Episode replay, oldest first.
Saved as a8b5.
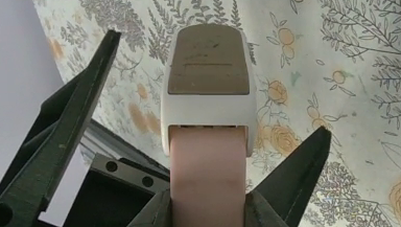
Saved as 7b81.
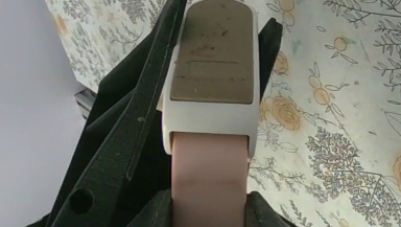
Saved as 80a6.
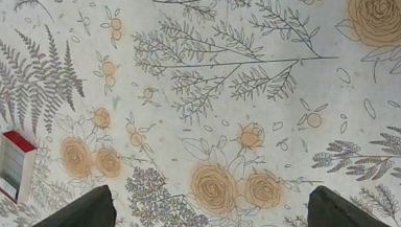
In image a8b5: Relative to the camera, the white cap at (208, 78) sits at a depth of 5 inches.
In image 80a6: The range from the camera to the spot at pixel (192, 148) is 13 inches.
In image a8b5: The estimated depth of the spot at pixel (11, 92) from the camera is 30 inches.
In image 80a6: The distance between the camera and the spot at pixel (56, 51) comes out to 16 inches.
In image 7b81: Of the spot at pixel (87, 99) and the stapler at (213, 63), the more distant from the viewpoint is the spot at pixel (87, 99).
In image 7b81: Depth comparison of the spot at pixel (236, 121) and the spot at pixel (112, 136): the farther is the spot at pixel (112, 136).
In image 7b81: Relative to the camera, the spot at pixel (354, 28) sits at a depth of 9 inches.
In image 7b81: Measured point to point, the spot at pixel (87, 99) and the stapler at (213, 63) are 27 inches apart.
